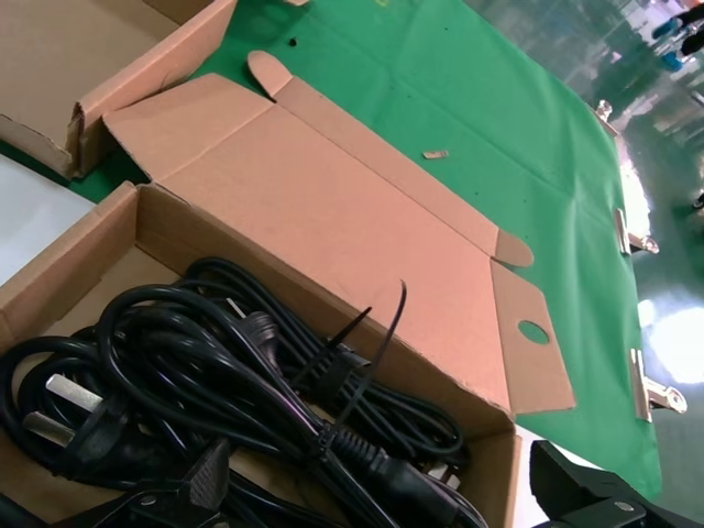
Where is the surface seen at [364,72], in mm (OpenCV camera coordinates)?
(10, -198, 437)

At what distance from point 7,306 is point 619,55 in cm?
512.1

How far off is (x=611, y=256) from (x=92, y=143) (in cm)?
53.5

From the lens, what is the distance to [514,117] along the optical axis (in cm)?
55.3

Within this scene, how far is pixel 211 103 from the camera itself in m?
0.288

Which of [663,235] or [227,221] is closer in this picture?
[227,221]

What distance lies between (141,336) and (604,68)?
14.534 feet

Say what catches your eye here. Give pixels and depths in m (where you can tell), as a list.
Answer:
- box (66, 259): 0.175 m
- cords (219, 375)

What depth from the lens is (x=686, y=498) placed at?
161.7 centimetres

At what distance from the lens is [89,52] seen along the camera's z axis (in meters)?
0.287

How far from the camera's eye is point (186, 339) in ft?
0.561

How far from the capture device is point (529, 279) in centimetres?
41.6

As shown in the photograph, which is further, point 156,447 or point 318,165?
point 318,165

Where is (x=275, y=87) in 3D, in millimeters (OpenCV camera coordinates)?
(-66, -150, 360)

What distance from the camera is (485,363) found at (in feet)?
0.873

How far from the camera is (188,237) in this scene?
222 mm

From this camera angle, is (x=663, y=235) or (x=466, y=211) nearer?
(x=466, y=211)

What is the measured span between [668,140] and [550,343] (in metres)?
4.253
